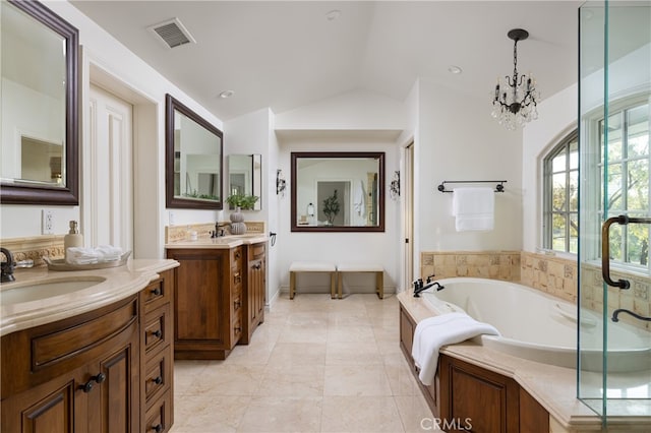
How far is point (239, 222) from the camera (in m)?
3.759
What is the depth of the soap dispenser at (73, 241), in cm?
158.2
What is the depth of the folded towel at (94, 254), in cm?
149.9
